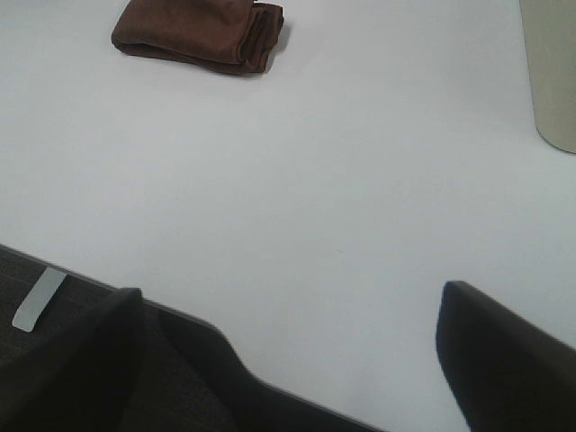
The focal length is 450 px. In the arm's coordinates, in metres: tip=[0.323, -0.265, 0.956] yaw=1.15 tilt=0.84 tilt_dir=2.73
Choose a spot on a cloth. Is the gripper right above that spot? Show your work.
Cloth: pixel (229, 36)
Going straight down, the gripper lands at: (281, 390)
Error right in the image: about -0.057 m
Error up in the image: about 0.343 m
Image right, in the arm's axes = (cos(yaw), sin(yaw)) = (cos(1.15), sin(1.15)) = (0.408, 0.913)
Image up, in the arm's axes = (-sin(yaw), cos(yaw)) = (-0.913, 0.408)
Move = error right * image right + error up * image up = -0.057 * (0.408, 0.913) + 0.343 * (-0.913, 0.408) = (-0.336, 0.088) m
Goal = tip + move = (0.323, -0.265) + (-0.336, 0.088) = (-0.013, -0.177) m
Distance to move = sqrt((-0.336)^2 + 0.088^2) = 0.347 m
Lined up (within 0.02 m)? 0.347 >= 0.02, so no
